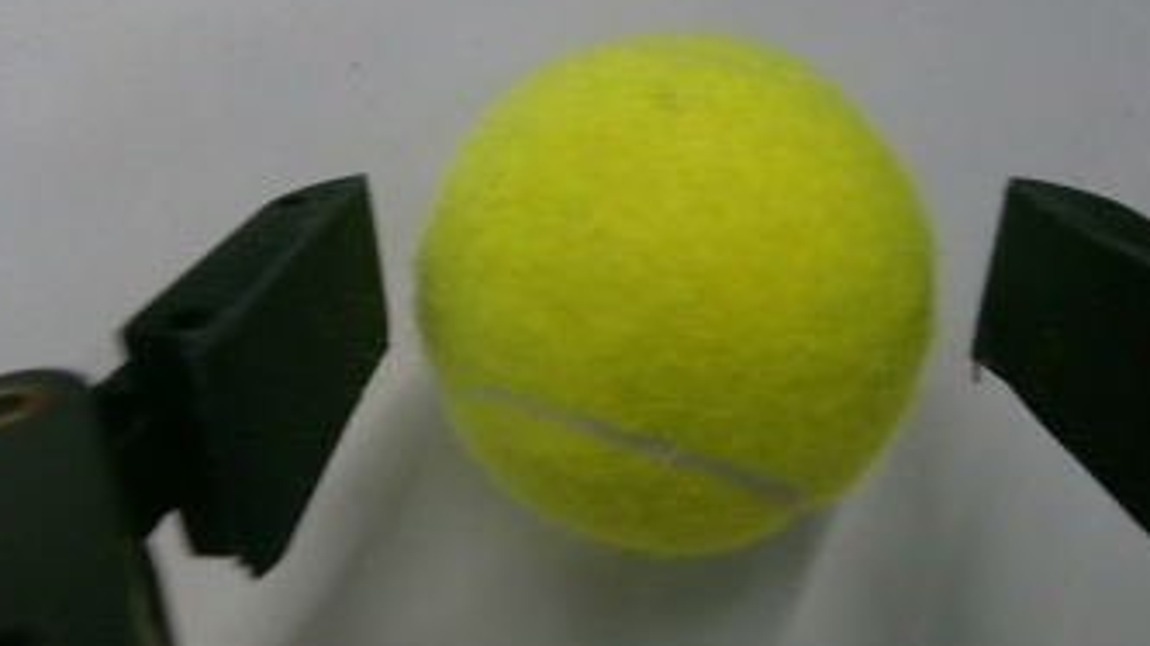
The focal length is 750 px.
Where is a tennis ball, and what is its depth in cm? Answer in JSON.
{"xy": [675, 291], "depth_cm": 7.1}
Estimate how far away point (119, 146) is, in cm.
13.4
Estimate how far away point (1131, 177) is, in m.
0.17
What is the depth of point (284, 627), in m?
0.10
